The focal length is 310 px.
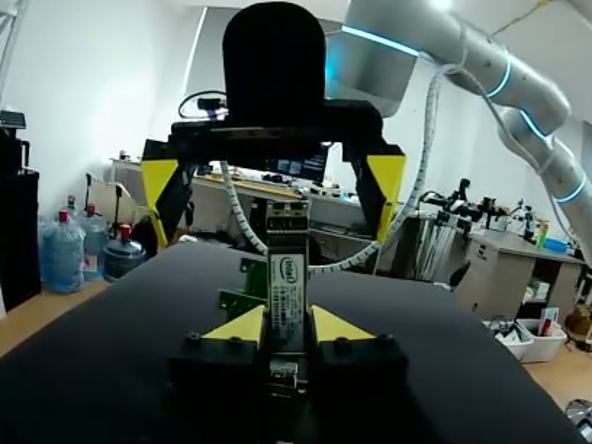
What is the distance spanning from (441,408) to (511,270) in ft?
6.115

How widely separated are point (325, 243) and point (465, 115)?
2.021m

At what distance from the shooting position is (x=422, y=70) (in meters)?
2.797

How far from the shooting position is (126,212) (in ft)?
6.181

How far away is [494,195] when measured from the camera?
2.783 metres

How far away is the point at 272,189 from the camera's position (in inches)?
99.10

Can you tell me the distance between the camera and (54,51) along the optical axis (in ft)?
4.297

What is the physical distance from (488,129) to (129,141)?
374.1 cm

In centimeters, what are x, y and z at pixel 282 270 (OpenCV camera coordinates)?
(-0.5, 1.7, 10.4)

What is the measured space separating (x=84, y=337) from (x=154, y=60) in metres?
3.170

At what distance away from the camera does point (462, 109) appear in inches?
108.57

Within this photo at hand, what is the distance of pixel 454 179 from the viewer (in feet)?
9.438

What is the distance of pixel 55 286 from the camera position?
138.4 cm

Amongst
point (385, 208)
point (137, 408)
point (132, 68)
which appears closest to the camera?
point (385, 208)

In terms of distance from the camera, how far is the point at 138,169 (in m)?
2.401

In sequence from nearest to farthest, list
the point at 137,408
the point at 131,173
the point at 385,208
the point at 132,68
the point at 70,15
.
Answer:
1. the point at 385,208
2. the point at 137,408
3. the point at 70,15
4. the point at 132,68
5. the point at 131,173

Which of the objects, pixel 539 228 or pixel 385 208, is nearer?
pixel 385 208

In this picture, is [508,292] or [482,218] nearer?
[508,292]

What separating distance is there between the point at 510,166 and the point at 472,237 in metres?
1.530

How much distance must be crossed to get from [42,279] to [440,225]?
2945 mm

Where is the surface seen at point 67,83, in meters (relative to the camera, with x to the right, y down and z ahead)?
(-1.633, -0.946, 1.553)

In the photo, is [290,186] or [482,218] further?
[290,186]

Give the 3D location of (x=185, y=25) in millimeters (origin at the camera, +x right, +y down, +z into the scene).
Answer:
(-1275, -2233, 2803)
